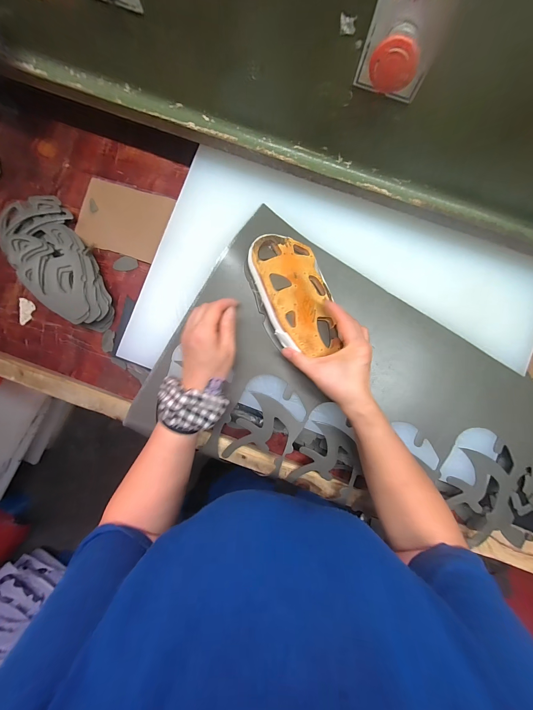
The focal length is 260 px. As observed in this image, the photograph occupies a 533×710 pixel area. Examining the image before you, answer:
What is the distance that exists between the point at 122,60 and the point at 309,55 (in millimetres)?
243

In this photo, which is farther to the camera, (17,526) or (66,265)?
(17,526)

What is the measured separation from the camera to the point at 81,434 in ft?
4.102

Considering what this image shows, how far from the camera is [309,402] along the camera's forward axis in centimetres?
39.7

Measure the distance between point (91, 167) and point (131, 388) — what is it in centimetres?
39.4

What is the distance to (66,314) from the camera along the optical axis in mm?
419

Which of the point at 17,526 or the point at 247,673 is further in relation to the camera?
the point at 17,526

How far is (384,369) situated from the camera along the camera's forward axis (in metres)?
0.405

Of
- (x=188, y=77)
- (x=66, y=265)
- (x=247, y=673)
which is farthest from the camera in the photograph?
(x=66, y=265)

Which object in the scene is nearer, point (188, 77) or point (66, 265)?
point (188, 77)

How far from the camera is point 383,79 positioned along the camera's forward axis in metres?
0.226

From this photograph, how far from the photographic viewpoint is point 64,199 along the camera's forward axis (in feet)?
1.511

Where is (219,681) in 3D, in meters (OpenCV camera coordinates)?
(-0.028, 0.197, 0.159)

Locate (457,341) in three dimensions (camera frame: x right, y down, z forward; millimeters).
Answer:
(282, -20, 389)

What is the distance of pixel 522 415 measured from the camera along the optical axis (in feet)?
1.349

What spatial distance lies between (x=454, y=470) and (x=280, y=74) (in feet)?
1.805

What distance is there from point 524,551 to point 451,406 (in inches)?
11.14

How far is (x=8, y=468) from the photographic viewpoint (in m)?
1.072

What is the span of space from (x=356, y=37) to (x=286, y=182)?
190 millimetres

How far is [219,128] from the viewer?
0.356 metres

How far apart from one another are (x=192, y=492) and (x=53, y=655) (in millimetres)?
348

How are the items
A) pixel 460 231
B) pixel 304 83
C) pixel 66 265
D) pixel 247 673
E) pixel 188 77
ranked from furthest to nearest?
pixel 66 265
pixel 460 231
pixel 188 77
pixel 304 83
pixel 247 673

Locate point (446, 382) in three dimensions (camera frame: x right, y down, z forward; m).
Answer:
(0.272, 0.041, 0.398)
